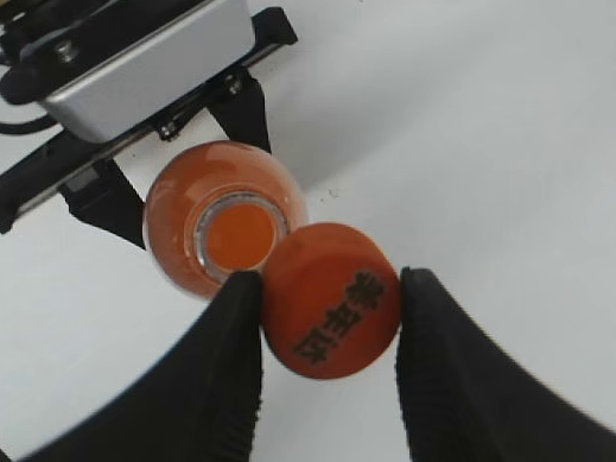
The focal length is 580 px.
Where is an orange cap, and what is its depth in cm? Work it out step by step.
Pixel: (331, 311)
Edge pixels: (331, 223), (331, 378)
Apparent size = 378 − 223 = 155 px
Physical size ≈ 3.1 cm
Distance from the camera = focal length × physical size ÷ apparent size = 580 × 3.1 ÷ 155 = 11.6 cm
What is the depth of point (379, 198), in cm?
41.4
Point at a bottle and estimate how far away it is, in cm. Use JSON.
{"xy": [229, 228], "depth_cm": 16.8}
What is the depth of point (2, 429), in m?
0.364
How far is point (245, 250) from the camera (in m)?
0.168
